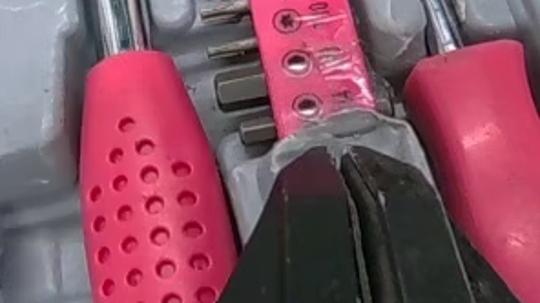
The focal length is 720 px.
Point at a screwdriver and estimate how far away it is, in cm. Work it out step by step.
Pixel: (511, 192)
Edge pixels: (429, 154), (535, 106)
Size in the image = sqrt((535 - 429)^2 + (154 - 106)^2) = 116 px
Real size ≈ 1.6 cm
Distance = focal length * real size / size in the image = 720 * 1.6 / 116 = 9.9 cm
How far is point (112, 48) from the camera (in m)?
0.117
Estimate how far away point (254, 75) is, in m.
0.112
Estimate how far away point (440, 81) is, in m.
0.103
